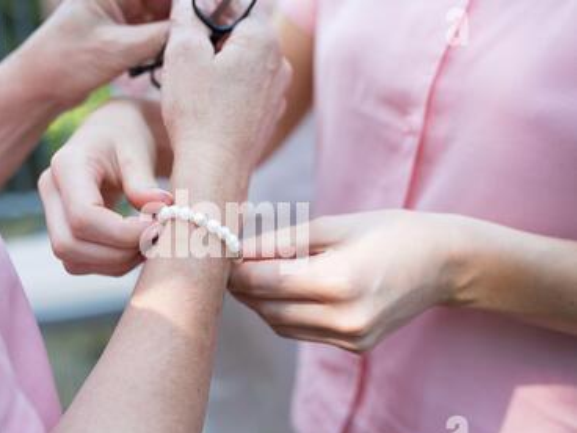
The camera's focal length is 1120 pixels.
Query: Checking: how far is the pearl bracelet from my camera right now?
A. 3930 mm
B. 2274 mm
C. 762 mm
D. 1316 mm
Result: C. 762 mm
Query: I need the actual distance from the pearl bracelet seen at [204, 225] to point [527, 132], not the on-screen one.
A. 461 mm
B. 248 mm
Result: B. 248 mm
Query: I'd like the distance from the camera to point [489, 168].
A. 838 mm
B. 432 mm
C. 115 mm
D. 223 mm
Result: A. 838 mm
Query: Tell me the distance from the viewpoint to point [370, 367].
A. 1992 mm
B. 977 mm
C. 4060 mm
D. 8274 mm
Result: B. 977 mm
Query: Point [489, 168] is how far from point [446, 243]?
A. 77 mm
B. 155 mm
Result: A. 77 mm
Query: From this vantage point, how far off is point [527, 132]?
A. 1727 mm
B. 812 mm
C. 3672 mm
D. 382 mm
Result: B. 812 mm
Query: Could you estimate how far point [446, 243] is from the camera?
A. 803 mm
B. 1747 mm
Result: A. 803 mm
